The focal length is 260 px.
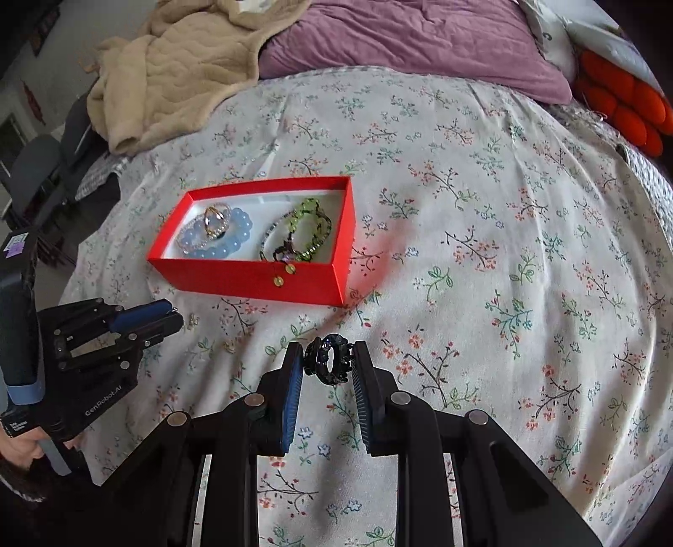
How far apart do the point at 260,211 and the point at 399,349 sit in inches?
6.80

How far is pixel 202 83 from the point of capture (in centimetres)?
47.4

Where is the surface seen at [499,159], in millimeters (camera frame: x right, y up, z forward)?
(222, 162, 253)

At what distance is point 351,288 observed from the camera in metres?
0.22

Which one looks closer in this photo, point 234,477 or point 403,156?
point 234,477

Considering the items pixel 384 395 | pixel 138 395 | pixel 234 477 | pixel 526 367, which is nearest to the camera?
pixel 234 477

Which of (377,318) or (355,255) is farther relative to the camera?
(355,255)

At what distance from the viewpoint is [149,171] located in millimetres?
475

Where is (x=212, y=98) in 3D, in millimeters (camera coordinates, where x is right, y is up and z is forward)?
(-259, 411, 420)

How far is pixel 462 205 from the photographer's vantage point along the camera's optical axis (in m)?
0.24

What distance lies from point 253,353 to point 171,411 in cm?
10.1

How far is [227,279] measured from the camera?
0.20 meters

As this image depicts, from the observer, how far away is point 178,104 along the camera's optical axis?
492 millimetres

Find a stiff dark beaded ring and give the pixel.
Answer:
(328, 360)

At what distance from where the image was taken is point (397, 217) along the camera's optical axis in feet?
0.80

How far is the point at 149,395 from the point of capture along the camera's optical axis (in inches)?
7.38

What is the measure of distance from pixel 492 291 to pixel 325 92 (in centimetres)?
39.8

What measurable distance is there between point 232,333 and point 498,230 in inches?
10.65
